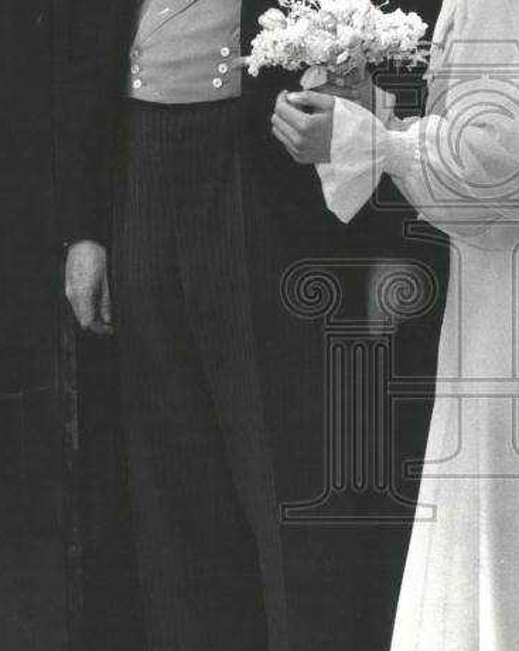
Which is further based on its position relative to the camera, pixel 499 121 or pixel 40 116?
pixel 40 116

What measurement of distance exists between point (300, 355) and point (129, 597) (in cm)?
96

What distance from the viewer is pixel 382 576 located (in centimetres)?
443

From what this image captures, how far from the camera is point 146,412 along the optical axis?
4.06m

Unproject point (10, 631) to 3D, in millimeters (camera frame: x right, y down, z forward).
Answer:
(-588, 725, 4359)

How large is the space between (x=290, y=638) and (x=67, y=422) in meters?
0.86

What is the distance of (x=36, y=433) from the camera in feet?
14.4

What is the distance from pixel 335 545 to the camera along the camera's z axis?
3959mm

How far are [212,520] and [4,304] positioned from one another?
733 mm

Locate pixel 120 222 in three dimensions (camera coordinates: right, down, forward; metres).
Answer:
(-0.30, -0.23, 4.03)

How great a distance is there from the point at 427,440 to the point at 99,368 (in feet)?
3.23

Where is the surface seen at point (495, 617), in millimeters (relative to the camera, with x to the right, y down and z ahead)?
(454, 562, 3499)

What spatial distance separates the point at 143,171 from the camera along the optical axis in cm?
395

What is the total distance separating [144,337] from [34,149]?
24.1 inches

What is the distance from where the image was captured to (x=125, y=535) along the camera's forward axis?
14.9 feet

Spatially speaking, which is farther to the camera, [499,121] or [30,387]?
[30,387]

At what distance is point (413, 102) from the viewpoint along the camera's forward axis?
12.7 feet

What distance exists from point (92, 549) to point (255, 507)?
70 cm

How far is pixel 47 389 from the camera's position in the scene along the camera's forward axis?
4.43 metres

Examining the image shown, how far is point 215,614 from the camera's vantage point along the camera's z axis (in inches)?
161

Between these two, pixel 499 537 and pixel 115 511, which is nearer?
pixel 499 537
